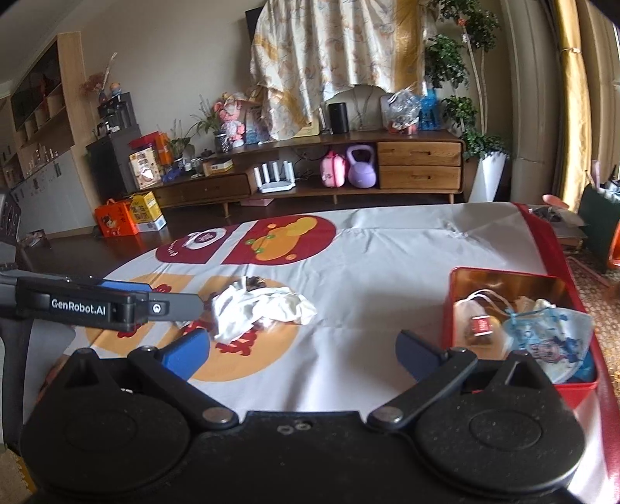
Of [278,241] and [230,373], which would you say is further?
[278,241]

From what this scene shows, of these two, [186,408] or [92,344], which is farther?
[92,344]

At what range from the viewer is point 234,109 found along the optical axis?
73.08 inches

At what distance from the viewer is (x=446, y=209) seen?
62.7 centimetres

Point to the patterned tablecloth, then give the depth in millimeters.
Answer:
(388, 263), 492 millimeters

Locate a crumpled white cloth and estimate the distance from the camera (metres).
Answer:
(260, 310), 0.390 metres

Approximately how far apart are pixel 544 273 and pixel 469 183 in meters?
1.417

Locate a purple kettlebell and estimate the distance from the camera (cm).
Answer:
(360, 167), 166.7 cm

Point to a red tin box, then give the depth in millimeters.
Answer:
(515,278), 322 millimeters

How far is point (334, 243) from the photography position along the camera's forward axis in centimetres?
57.5

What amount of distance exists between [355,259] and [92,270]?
7.175 feet

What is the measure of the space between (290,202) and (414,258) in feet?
5.563

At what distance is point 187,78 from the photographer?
5.978 ft

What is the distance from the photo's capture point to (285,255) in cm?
56.9

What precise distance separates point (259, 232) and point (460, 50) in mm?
1668

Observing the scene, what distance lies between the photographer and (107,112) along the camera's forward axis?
1.964 meters

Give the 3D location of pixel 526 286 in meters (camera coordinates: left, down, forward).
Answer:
(-0.314, 0.032, 0.319)

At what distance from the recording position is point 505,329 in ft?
0.823

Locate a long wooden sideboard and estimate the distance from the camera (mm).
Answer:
[418,163], 1537 mm

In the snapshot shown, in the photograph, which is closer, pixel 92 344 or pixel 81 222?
pixel 92 344

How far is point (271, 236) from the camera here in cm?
64.4

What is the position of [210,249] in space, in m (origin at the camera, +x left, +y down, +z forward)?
(0.218, -0.033, 0.642)

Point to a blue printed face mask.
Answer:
(553, 341)
